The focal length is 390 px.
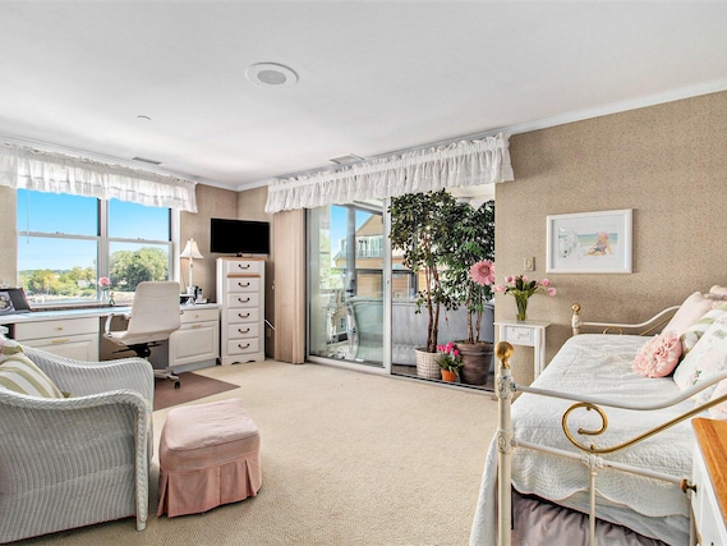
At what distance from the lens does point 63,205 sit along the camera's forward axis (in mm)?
4100

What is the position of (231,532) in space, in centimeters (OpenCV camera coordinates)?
(-57, 113, 171)

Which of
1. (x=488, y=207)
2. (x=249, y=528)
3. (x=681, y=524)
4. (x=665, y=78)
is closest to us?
(x=681, y=524)

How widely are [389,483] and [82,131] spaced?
12.3 feet

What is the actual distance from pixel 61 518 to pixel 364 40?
2.63 metres

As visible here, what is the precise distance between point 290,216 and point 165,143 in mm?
1656

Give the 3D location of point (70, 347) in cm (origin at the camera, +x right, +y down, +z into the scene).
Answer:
(-266, 67, 356)

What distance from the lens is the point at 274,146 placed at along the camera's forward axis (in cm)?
387

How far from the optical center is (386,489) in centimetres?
203

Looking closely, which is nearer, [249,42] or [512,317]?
[249,42]

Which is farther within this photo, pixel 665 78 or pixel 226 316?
pixel 226 316

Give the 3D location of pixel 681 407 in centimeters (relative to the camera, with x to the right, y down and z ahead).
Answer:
(112, 47, 138)

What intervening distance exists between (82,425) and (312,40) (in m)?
2.13

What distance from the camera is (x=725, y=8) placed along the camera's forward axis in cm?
184

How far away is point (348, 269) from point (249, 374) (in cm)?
166

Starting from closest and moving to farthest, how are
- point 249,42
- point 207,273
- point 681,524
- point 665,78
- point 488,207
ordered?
point 681,524, point 249,42, point 665,78, point 488,207, point 207,273

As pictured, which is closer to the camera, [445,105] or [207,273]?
[445,105]

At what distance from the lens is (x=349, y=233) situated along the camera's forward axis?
4.80m

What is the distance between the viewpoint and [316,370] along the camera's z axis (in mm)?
4575

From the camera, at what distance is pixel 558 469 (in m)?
1.19

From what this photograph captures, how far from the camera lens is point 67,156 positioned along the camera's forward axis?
3.89m

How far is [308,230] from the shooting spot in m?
5.07

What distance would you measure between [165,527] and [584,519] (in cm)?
169
